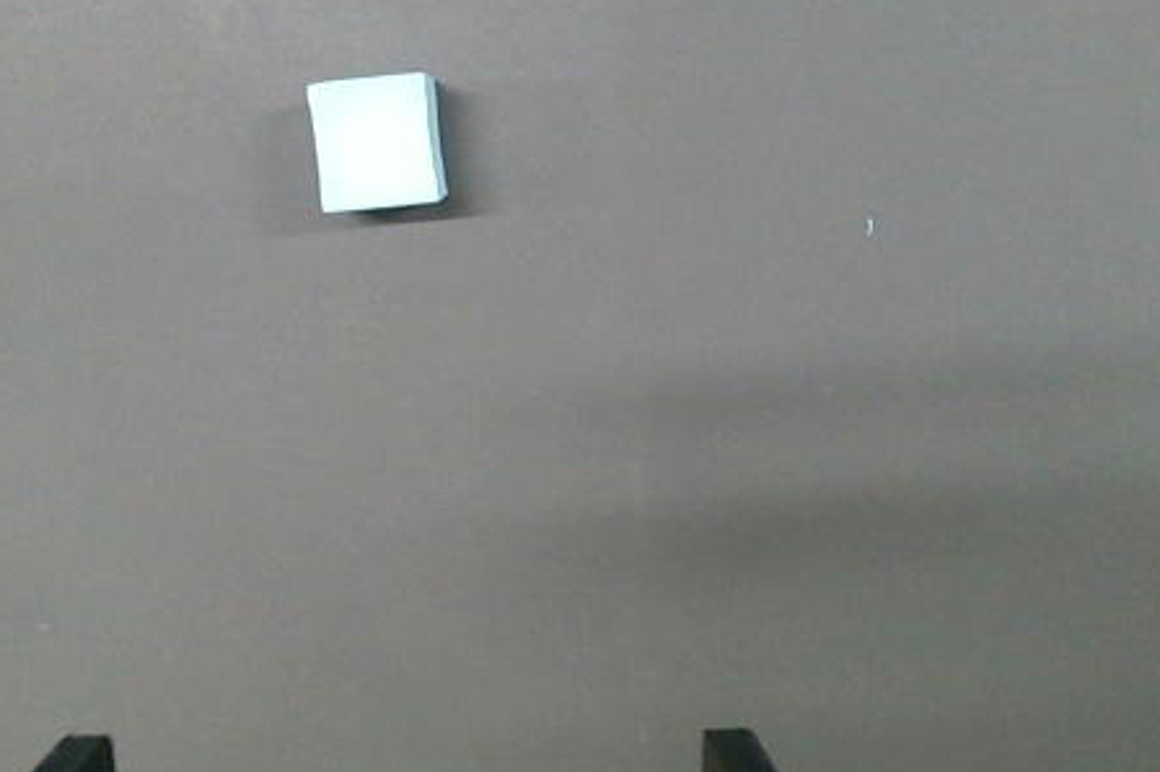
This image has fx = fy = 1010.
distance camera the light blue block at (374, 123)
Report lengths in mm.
about 490 mm
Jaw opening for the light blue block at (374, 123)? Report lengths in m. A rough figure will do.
about 0.06 m
